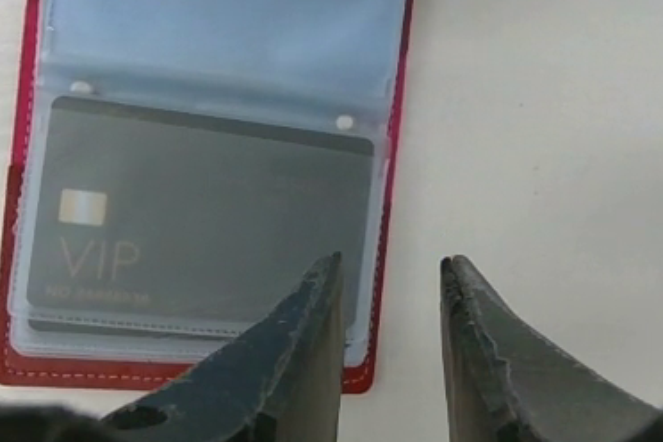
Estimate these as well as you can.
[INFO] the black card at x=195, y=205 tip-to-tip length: 0.086 m
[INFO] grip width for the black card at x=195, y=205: 0.054 m
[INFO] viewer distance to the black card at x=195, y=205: 0.204 m
